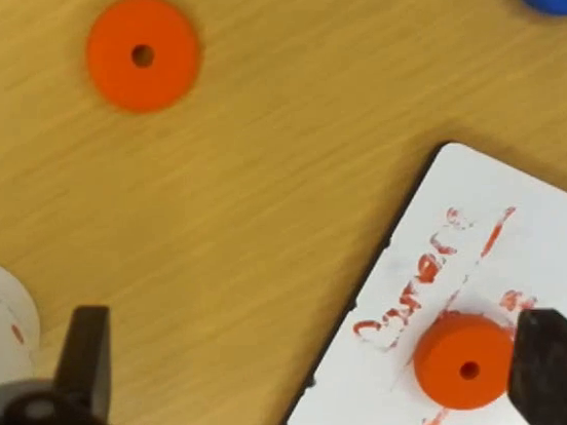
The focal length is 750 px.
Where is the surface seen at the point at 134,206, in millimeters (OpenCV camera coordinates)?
(-55, -2, 271)

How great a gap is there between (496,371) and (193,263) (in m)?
0.12

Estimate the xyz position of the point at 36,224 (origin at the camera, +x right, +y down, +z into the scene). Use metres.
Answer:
(-0.090, 0.004, 0.267)

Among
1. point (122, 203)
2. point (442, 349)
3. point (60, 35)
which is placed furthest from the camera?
point (442, 349)

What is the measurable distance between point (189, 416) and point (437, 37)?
17.1 centimetres

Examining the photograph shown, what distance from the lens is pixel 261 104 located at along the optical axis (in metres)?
0.27

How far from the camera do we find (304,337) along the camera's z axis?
11.72 inches

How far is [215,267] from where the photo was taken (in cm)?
28.3

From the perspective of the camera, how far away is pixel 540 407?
0.16 m

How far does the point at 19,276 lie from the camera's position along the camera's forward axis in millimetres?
271

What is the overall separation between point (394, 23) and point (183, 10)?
0.238 feet

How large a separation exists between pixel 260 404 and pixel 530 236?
0.396 feet

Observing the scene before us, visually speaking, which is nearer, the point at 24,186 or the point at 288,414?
the point at 24,186

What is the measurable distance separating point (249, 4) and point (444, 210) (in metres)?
0.10

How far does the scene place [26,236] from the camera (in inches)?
10.52

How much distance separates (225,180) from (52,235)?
0.219 ft

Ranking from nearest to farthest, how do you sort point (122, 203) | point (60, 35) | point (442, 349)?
point (60, 35), point (122, 203), point (442, 349)

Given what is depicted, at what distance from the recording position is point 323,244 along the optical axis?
28.8 cm

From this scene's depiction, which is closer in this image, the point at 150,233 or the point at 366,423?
the point at 150,233

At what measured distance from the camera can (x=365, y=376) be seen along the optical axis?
0.30 meters

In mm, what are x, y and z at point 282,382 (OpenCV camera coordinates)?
(-1, 68, 302)

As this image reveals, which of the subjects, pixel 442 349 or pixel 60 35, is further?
pixel 442 349

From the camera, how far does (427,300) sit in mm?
293
